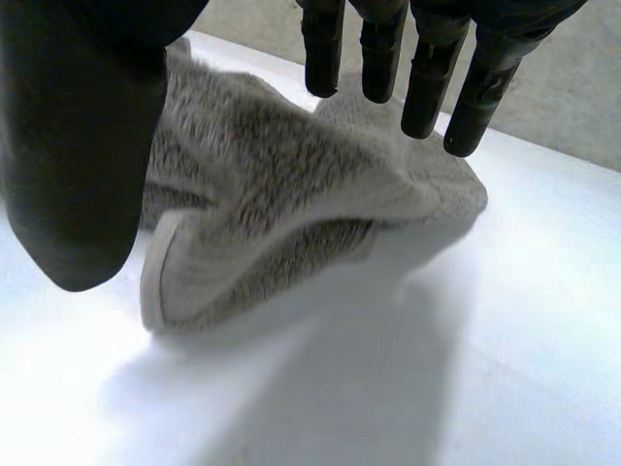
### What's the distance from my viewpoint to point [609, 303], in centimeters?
22.8 cm, roughly.

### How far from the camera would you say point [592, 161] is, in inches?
Point [592, 161] sits about 22.4 in away.

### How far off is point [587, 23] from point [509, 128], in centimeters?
It's about 16.2 cm.

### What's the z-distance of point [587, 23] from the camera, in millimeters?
Close to 519 mm.

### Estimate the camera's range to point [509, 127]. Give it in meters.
Somewhere near 0.613 m.

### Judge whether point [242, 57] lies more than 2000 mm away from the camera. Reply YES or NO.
NO

